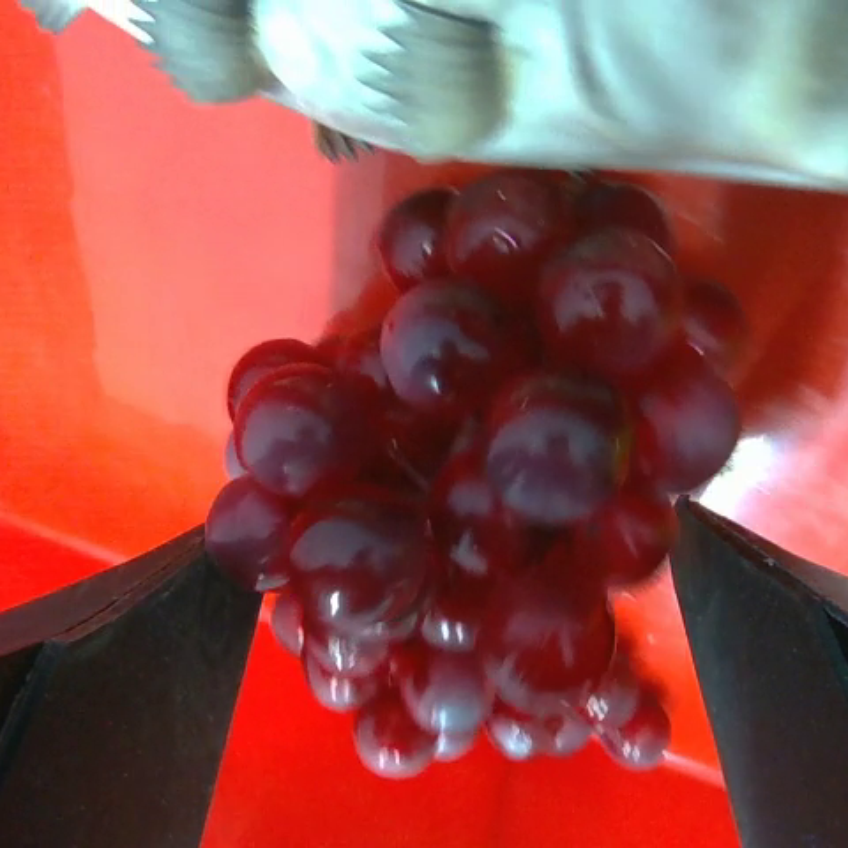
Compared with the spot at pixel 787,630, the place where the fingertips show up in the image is higher.
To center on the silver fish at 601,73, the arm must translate right.
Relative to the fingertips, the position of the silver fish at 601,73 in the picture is higher.
